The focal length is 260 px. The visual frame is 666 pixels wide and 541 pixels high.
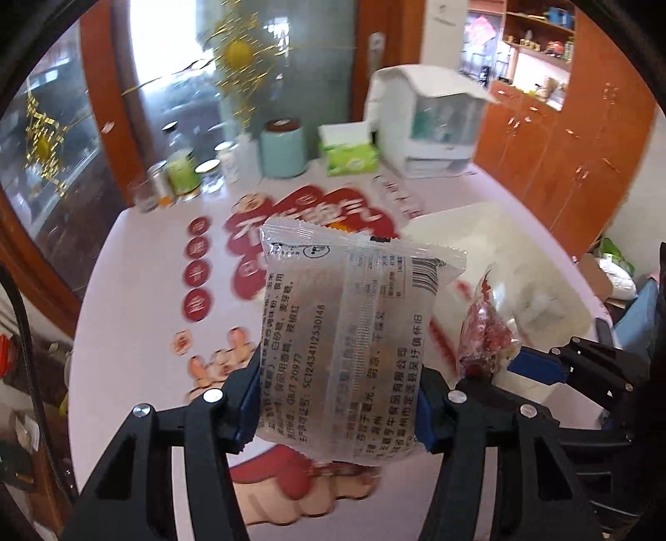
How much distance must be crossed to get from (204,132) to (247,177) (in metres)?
0.173

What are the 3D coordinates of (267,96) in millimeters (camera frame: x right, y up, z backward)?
(-154, 451, -489)

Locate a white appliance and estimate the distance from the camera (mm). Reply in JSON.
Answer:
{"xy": [433, 125], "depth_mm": 480}

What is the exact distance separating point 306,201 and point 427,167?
12.78 inches

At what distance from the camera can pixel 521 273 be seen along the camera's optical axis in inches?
15.10

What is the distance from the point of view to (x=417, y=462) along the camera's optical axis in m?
0.232

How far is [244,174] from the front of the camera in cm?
54.0

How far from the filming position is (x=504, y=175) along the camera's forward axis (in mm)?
1614

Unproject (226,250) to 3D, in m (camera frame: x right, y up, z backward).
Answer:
(-0.185, 0.055, -0.424)

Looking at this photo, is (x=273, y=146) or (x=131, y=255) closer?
(x=131, y=255)

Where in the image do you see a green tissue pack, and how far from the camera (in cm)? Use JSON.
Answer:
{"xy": [350, 152], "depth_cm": 54.4}

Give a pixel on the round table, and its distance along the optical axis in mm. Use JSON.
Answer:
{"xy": [137, 291], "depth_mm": 365}

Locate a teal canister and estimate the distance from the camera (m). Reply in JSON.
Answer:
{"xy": [283, 146], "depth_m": 0.502}

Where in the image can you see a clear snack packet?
(350, 333)

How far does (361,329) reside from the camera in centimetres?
9.0

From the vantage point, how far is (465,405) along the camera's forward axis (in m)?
0.066

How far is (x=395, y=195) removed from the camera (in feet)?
1.762

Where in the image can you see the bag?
(485,333)

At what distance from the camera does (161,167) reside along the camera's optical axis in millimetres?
447

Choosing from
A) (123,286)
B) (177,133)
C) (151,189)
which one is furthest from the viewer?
(151,189)

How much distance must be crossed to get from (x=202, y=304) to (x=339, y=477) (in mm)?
304

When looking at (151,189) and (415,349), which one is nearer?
(415,349)

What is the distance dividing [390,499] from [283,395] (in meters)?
0.249
